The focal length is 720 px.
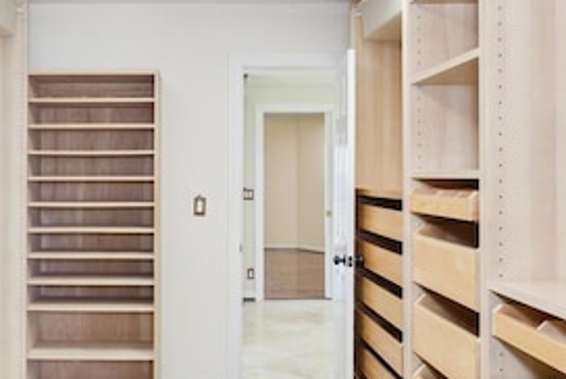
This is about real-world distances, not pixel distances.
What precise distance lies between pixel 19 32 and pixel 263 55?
55.6 inches

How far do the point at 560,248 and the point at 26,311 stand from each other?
300 cm

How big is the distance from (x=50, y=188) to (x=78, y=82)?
0.65 metres

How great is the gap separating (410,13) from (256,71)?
2310 millimetres

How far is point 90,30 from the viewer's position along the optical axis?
4192mm

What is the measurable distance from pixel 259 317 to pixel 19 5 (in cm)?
388

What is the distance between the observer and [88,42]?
4195mm

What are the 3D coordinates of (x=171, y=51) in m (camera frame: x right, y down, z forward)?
(-0.67, -0.83, 4.26)

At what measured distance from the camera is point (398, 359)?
322cm

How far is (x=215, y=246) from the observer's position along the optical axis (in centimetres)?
432

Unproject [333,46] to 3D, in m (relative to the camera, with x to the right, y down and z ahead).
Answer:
(0.29, -0.85, 4.38)

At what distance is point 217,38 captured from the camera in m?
4.29

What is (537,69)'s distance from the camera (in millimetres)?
1628

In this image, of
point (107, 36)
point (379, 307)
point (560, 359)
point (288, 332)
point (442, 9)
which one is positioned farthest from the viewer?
point (288, 332)

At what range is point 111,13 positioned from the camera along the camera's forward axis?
13.8 feet

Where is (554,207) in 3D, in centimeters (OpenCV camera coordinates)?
(57, 4, 164)

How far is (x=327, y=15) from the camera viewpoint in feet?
14.4

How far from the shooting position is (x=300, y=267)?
9.42m

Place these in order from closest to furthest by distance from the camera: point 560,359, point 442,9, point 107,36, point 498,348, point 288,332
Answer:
point 560,359 → point 498,348 → point 442,9 → point 107,36 → point 288,332

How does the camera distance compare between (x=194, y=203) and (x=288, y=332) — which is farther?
(x=288, y=332)

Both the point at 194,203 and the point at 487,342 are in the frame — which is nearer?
the point at 487,342

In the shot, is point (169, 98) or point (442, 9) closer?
point (442, 9)

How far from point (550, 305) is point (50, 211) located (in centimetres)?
333
